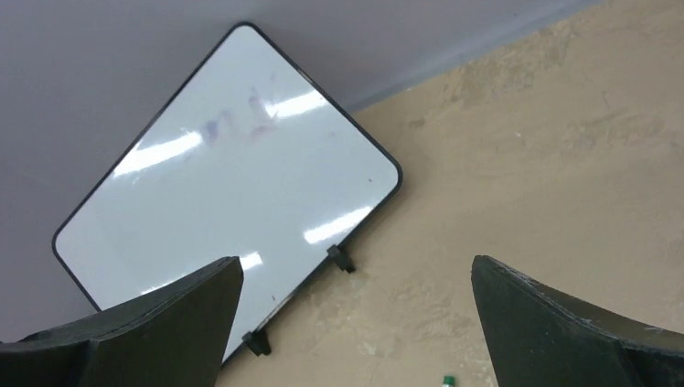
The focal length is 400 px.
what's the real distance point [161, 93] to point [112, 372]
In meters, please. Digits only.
0.63
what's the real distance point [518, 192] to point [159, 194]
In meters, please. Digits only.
0.44
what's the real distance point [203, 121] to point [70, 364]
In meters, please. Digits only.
0.48
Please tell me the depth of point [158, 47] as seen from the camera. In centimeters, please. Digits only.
56
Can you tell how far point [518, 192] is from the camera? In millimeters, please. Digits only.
399
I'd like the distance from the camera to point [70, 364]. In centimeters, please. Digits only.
7
